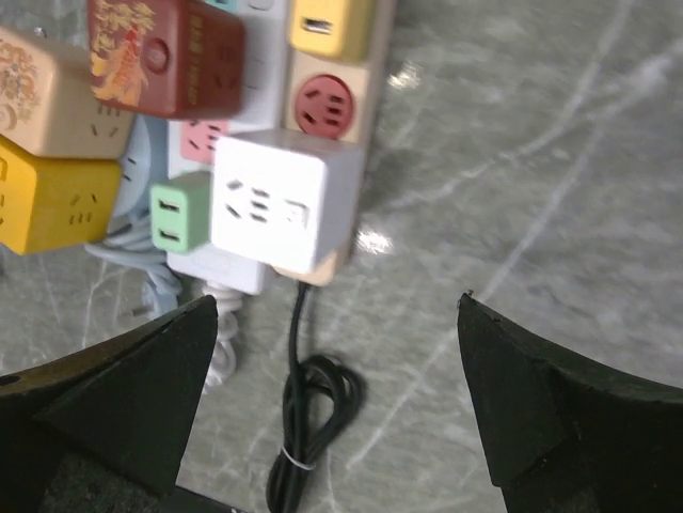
(1) Compute the offset of the small green plug from the fingertips (where they meet when closed) in the camera frame, x right, y down, z forward, in cm.
Solution: [-9.1, -3.8, 8.7]
(2) Please report the offset of the beige power strip from the fingertips as a signed x, y, z triple in cm along the camera axes x right, y down, z forward.
Solution: [1.9, -12.4, 8.4]
